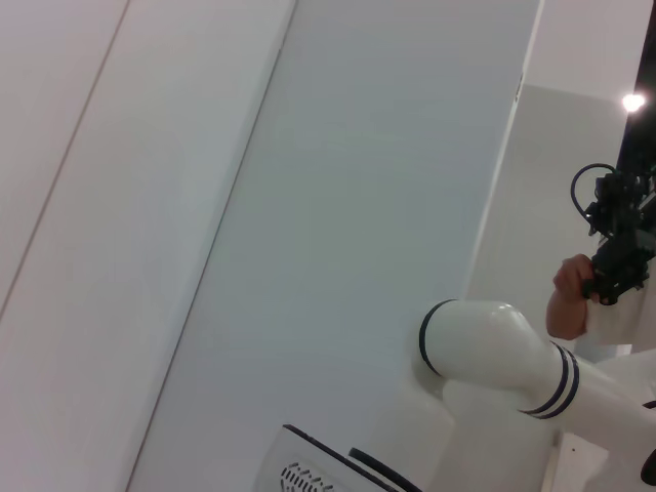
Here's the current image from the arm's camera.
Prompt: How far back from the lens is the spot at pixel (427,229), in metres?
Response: 0.920 m.

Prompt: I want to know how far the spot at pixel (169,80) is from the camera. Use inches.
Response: 29.5 in.

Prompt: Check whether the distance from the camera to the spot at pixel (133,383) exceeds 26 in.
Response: Yes.

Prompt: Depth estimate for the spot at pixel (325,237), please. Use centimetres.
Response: 94.1 cm.

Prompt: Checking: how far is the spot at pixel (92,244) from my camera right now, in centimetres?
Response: 67.7 cm.

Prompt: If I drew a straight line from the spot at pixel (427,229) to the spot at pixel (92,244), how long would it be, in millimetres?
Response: 471 mm.

